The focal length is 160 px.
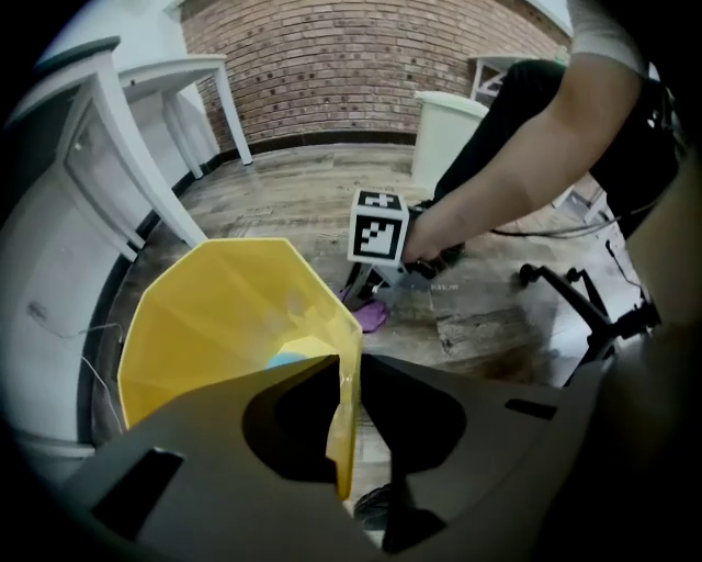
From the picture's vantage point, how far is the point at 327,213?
0.589 meters

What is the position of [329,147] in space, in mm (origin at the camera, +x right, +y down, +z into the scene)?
(-151, -918, 991)

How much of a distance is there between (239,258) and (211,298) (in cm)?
5.6

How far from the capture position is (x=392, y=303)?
401 millimetres

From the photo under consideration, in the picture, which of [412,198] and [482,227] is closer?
[482,227]

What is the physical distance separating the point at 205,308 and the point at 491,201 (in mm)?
343

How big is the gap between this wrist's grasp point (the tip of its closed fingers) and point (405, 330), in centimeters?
29.1

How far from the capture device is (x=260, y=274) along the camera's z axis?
161 millimetres

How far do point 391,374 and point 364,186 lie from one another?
772mm

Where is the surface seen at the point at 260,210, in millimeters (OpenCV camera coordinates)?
(-385, -286, 625)

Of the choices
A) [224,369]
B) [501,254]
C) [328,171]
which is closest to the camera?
[224,369]

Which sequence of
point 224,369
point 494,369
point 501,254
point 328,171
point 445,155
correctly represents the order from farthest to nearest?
point 328,171, point 445,155, point 501,254, point 494,369, point 224,369

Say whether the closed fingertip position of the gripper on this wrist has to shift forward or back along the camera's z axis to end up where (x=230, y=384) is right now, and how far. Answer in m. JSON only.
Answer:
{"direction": "back", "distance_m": 0.059}

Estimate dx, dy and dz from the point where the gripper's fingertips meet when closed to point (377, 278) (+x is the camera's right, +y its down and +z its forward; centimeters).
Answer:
(3.1, -5.2, 12.9)

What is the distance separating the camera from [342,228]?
1.781 ft

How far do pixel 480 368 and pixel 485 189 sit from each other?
39.2 centimetres

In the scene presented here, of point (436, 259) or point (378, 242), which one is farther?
point (436, 259)

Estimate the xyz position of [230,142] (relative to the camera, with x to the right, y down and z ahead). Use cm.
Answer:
(-96.4, -108.6, 92.6)

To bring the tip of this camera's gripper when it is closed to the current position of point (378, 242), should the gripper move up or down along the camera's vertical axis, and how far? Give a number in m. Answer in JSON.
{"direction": "up", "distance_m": 0.094}

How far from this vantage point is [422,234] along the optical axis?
0.198 metres

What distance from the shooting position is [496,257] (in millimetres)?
467

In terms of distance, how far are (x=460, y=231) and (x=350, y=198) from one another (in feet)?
1.795

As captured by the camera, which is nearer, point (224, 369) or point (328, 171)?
point (224, 369)

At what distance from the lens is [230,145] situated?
94.7 cm

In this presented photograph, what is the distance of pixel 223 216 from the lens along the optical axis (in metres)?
0.626

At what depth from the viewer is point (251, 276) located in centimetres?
16.0

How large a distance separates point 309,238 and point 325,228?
6.4 centimetres
